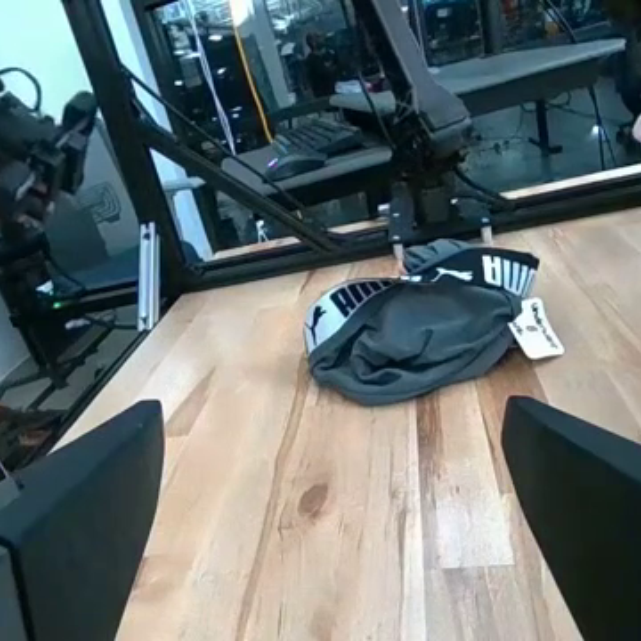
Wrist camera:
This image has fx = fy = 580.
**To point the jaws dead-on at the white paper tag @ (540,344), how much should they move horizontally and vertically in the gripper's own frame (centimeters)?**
18.6 right, 11.7 down

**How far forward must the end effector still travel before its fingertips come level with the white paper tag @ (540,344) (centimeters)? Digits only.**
31.7

